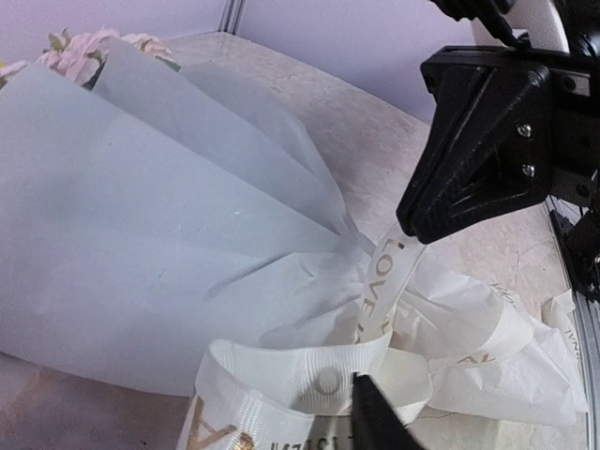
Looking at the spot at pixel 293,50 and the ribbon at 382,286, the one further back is the spot at pixel 293,50.
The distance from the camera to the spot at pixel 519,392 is 12.2 centimeters.
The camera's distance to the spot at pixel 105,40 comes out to 21.5 centimeters.
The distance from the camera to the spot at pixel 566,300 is 29.9 centimeters.
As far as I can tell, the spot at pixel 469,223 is 12.4 centimeters from the camera.
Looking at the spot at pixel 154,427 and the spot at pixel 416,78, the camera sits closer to the spot at pixel 154,427.
